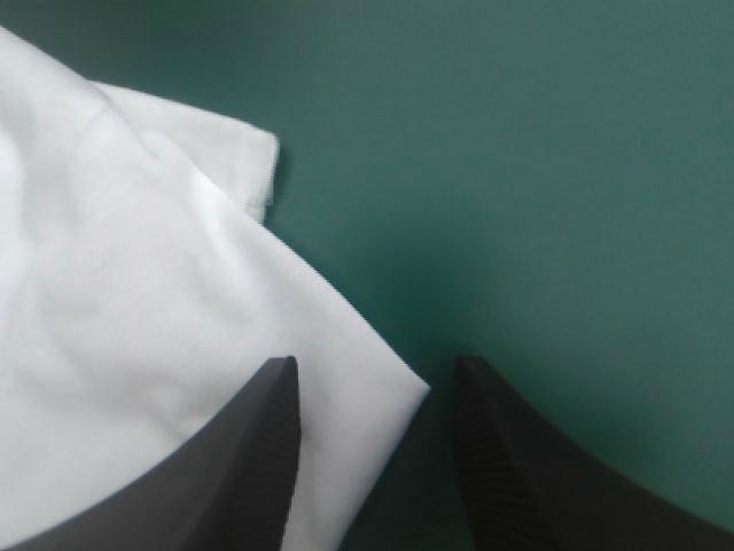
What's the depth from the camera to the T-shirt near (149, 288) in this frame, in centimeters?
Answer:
13.2 cm.
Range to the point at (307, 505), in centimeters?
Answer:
That's 12.8 cm.
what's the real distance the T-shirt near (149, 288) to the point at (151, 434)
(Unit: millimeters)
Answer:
33 mm
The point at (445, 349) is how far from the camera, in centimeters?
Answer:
13.7 cm or so.
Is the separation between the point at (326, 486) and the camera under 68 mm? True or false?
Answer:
False
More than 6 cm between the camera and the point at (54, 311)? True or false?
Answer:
True
